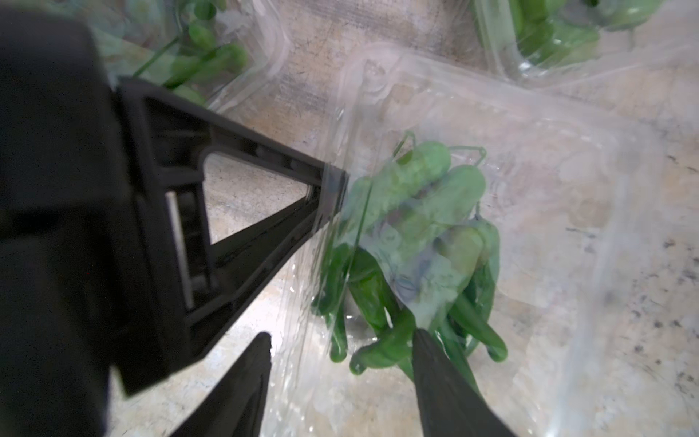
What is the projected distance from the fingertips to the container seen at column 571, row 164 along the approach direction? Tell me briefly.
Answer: It's 9.8 centimetres.
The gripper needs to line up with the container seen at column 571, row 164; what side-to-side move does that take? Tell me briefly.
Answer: Looks like 15.4 centimetres right.
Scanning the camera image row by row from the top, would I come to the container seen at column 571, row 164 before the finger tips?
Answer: Yes.
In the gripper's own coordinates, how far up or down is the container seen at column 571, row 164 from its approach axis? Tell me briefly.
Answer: Go 4.0 centimetres up.
